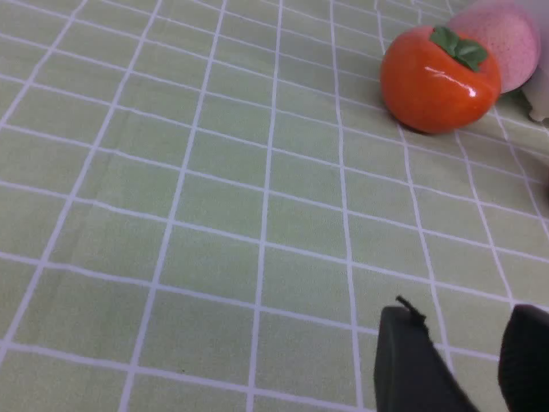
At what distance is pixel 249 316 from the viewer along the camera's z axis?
0.734 feet

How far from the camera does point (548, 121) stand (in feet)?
1.50

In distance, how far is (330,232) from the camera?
0.28 meters

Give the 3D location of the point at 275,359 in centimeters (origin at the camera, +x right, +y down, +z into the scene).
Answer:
(0.1, 6.4, 21.3)

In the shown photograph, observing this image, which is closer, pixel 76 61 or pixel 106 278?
pixel 106 278

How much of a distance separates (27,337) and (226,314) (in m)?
0.08

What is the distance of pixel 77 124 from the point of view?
0.28m

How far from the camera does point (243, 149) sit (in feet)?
0.99

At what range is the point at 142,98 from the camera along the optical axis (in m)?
0.31

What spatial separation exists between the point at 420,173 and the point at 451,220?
40 mm

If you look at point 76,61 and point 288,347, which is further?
point 76,61

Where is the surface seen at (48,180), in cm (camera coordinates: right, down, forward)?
(-10.7, -1.2, 24.3)

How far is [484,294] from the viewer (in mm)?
279

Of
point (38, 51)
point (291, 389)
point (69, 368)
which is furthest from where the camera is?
point (38, 51)

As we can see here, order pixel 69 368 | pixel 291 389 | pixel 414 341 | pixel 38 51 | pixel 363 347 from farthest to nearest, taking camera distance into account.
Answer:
pixel 38 51, pixel 363 347, pixel 291 389, pixel 69 368, pixel 414 341

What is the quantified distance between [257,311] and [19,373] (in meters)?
0.10

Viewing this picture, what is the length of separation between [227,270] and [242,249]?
16 millimetres

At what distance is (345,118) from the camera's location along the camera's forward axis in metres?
0.36

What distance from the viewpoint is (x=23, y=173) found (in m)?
0.24

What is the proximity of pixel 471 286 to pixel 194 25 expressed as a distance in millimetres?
267

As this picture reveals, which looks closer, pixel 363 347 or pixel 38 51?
pixel 363 347

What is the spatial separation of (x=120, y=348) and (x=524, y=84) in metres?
0.40

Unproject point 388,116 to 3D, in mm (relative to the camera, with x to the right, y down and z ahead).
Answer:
(83, -65, 380)
